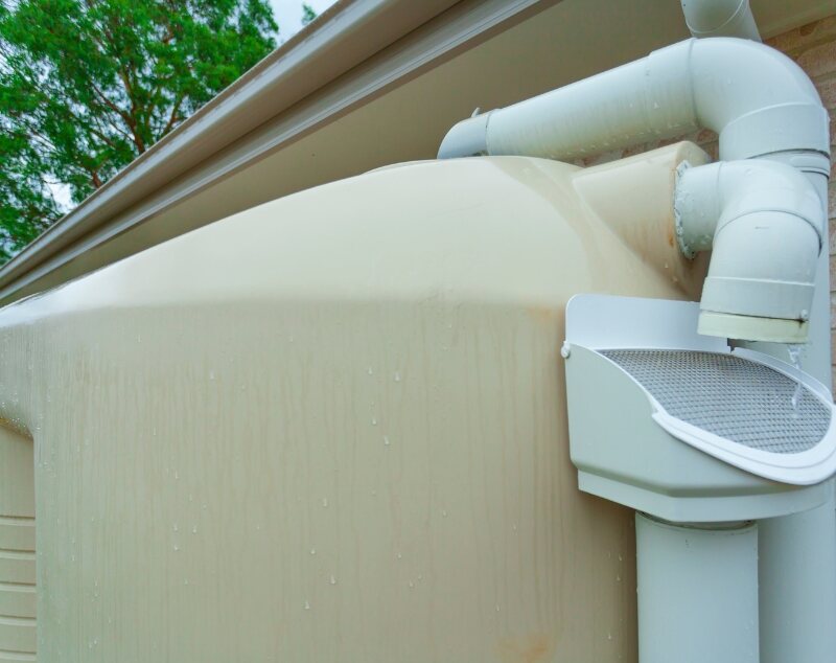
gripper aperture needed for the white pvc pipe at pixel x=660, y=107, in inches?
3.3 inches.

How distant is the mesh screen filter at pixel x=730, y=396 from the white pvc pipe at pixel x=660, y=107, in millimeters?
315 millimeters.

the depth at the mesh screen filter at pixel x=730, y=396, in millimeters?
547 millimeters.

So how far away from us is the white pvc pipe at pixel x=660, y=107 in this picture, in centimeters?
69.4 centimeters.

